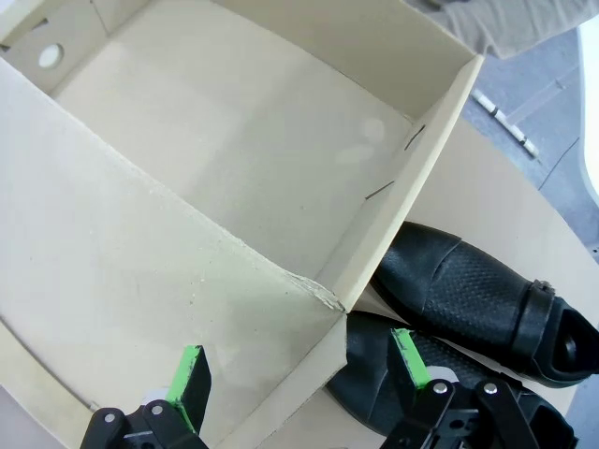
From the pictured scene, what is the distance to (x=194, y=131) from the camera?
0.922 ft

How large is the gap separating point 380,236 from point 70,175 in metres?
0.17

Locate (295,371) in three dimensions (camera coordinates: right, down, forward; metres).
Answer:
(-0.002, 0.068, 0.159)

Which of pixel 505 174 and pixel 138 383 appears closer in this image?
pixel 138 383

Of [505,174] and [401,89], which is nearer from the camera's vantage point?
[401,89]

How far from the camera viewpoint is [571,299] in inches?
12.67

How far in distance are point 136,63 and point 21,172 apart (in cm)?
18.1

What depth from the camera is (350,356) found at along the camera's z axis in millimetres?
230

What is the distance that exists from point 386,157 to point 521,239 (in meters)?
0.18

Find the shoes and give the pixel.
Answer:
[468, 290]

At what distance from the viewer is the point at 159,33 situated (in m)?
0.29

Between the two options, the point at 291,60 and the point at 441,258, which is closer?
the point at 441,258

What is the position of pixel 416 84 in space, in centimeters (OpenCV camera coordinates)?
(10.4, -13.2, 27.0)

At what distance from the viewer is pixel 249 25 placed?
12.16 inches

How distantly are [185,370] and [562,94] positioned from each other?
258.7 cm

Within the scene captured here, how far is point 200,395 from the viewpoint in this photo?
0.371 feet

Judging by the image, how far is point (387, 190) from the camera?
22.9 centimetres

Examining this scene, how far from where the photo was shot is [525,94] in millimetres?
1588
